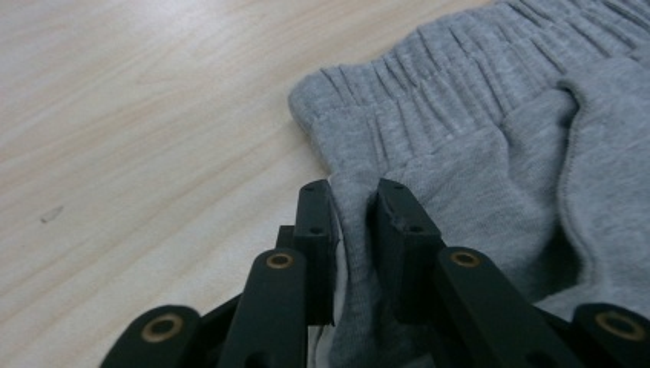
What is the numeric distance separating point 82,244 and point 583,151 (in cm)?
17.5

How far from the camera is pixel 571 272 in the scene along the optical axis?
0.301 ft

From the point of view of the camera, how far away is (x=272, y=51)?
15.0 cm

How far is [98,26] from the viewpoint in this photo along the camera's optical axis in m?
0.160

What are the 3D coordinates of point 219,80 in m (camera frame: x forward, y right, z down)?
(0.146, -0.046, -0.045)

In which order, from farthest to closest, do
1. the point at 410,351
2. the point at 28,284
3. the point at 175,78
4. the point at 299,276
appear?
the point at 175,78 > the point at 28,284 > the point at 410,351 > the point at 299,276

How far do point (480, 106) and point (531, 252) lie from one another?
52 mm

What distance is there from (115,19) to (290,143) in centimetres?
11.3

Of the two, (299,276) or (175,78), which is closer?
(299,276)

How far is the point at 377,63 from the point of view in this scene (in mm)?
130

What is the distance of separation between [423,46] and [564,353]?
117 millimetres

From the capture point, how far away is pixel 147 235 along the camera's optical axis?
124 millimetres

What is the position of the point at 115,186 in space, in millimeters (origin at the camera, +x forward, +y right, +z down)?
(131, -82, 1)

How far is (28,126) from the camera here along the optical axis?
143 mm

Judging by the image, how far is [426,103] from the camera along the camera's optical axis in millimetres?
122

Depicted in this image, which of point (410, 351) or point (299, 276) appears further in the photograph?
point (410, 351)

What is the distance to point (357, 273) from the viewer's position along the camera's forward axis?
3.57 inches

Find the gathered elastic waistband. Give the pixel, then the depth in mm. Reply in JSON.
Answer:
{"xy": [428, 92], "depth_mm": 123}
